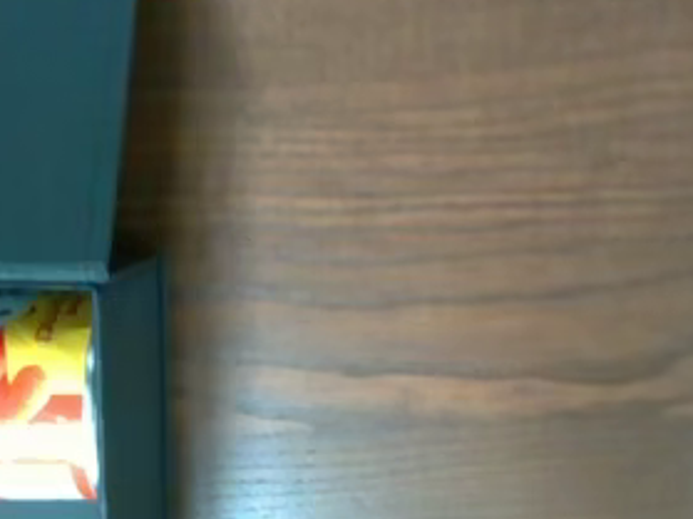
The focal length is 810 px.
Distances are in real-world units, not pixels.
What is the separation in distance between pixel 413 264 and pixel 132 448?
119 millimetres

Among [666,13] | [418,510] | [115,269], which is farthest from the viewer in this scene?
[418,510]

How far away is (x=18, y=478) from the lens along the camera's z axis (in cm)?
24.0

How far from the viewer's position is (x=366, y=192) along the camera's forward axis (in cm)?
30.0

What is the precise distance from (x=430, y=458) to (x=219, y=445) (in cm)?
8.2

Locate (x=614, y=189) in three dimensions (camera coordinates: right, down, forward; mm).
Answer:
(102, -26, 302)

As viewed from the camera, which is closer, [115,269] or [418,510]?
[115,269]

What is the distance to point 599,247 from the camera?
304mm

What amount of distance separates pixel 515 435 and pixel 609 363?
0.153ft

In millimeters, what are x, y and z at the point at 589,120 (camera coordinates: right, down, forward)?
(91, -52, 299)

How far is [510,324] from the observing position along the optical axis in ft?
1.007

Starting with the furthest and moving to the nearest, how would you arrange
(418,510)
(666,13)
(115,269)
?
(418,510) > (666,13) > (115,269)

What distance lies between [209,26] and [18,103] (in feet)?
0.270

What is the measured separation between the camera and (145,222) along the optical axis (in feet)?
0.981

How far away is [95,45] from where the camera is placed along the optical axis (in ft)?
0.793

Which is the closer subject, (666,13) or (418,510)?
(666,13)

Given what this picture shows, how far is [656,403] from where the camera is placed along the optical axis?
0.312 meters

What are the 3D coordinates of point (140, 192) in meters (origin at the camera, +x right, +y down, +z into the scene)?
(-0.074, -0.024, 0.298)

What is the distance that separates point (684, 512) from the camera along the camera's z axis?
1.042ft

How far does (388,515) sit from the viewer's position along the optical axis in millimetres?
315

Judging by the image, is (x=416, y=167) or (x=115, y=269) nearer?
(x=115, y=269)

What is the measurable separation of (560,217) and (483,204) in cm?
3.0

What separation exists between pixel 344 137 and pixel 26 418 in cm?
14.3
